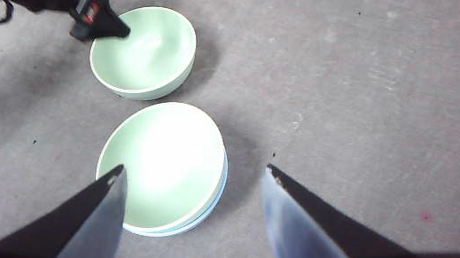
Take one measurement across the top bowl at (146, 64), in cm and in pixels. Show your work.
True size ~ 12.9 cm
Edge pixels: (111, 88), (184, 17)
Size in pixels = sqrt((184 - 111)**2 + (88 - 17)**2) = 102 px
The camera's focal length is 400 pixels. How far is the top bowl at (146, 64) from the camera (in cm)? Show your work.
Distance = focal length * true size / size in pixels = 400 * 12.9 / 102 = 50.6 cm
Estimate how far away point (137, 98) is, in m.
0.48
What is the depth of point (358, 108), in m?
0.46
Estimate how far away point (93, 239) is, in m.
0.10
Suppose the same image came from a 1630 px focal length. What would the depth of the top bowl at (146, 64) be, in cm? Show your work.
Distance = focal length * true size / size in pixels = 1630 * 12.9 / 102 = 206.1 cm
